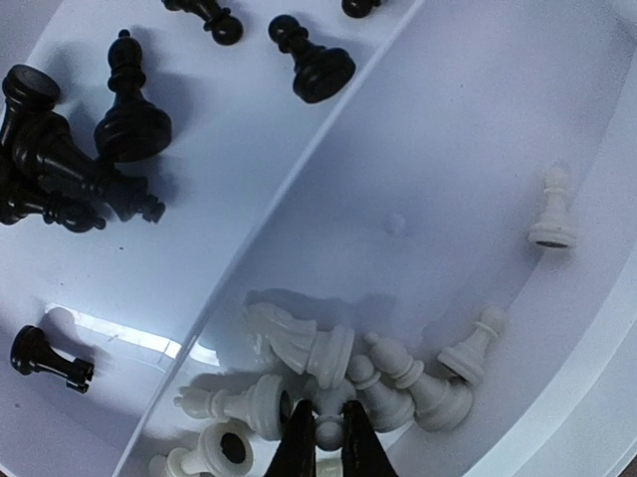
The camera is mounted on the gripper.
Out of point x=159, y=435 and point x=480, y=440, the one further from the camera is point x=159, y=435.
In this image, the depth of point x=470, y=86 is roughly 8 cm.
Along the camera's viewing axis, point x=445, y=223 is 9 cm out.
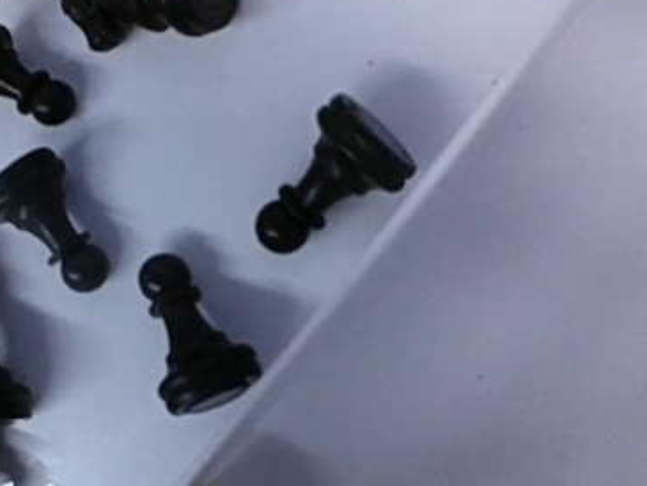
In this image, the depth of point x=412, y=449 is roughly 9 cm.
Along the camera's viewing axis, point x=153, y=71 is 9 cm out.
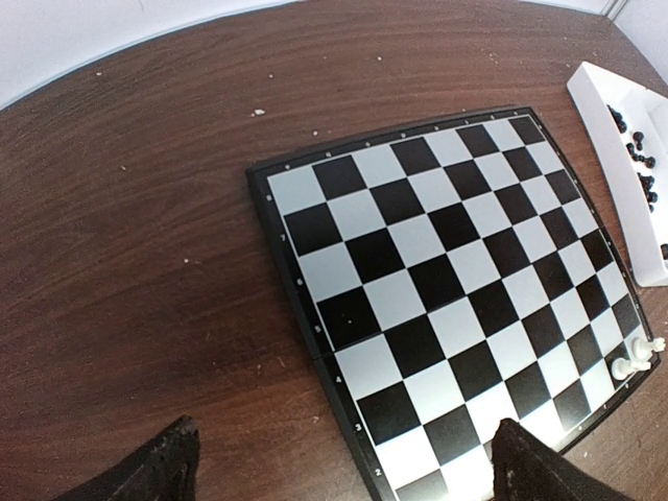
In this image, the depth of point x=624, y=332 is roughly 23 cm.
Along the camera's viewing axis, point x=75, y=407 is 19 cm out.
